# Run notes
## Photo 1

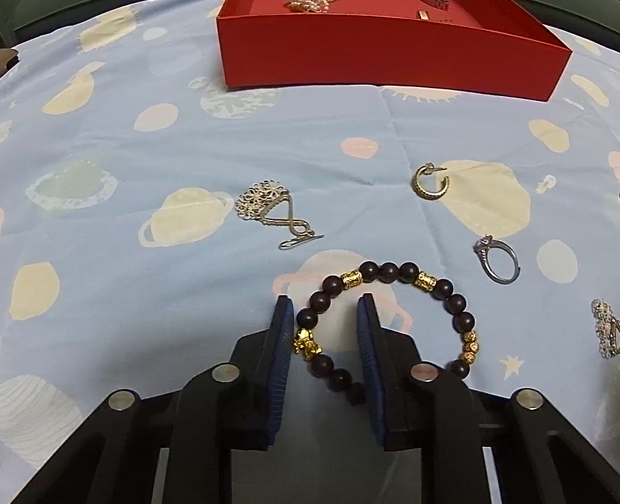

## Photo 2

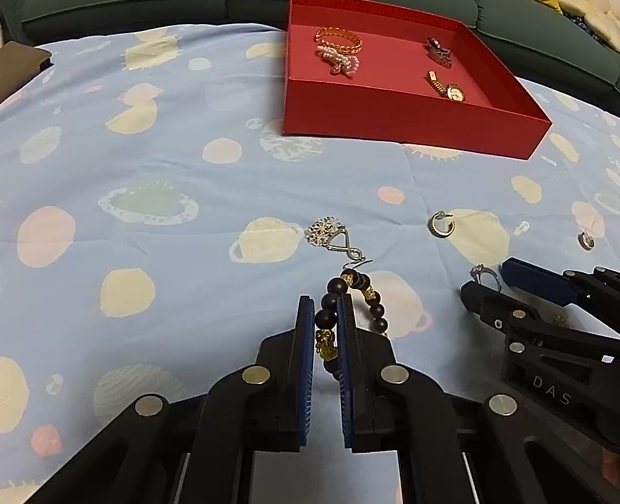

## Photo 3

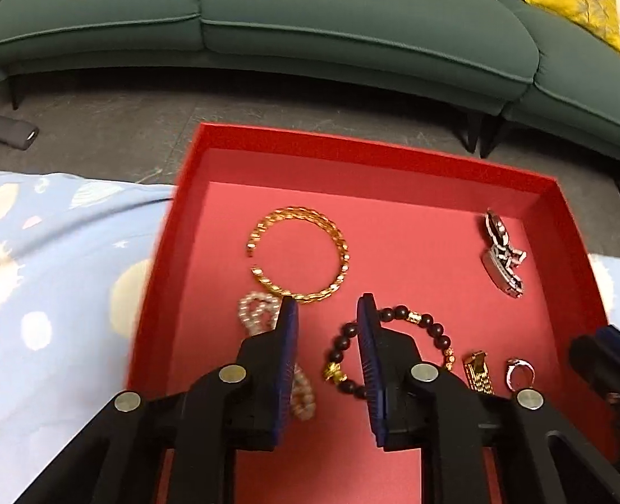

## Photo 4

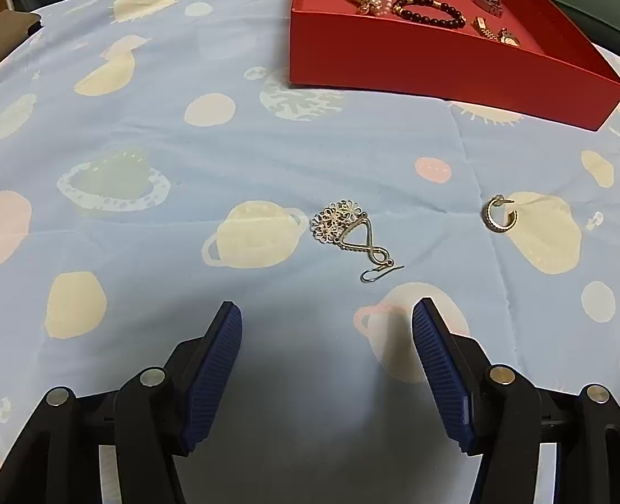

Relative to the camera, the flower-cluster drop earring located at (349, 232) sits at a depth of 15 centimeters.
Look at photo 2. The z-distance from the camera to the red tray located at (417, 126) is 25 centimeters.
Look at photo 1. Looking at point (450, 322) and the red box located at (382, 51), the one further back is the red box located at (382, 51).
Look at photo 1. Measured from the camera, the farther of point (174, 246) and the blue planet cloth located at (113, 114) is the blue planet cloth located at (113, 114).
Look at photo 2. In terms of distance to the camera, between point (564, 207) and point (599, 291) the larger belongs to point (564, 207).
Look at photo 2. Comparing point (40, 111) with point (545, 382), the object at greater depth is point (40, 111).
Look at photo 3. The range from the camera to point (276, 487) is 14 centimeters.
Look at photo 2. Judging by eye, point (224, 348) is 17 centimeters from the camera.
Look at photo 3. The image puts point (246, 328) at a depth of 17 centimeters.
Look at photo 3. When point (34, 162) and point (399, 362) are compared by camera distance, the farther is point (34, 162).
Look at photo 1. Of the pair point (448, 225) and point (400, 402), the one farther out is point (448, 225).
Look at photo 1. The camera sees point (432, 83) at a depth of 19 centimeters.
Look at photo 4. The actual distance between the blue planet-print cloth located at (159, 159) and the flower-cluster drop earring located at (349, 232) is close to 10 centimeters.
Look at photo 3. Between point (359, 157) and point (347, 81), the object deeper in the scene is point (347, 81).
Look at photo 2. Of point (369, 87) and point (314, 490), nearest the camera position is point (314, 490).
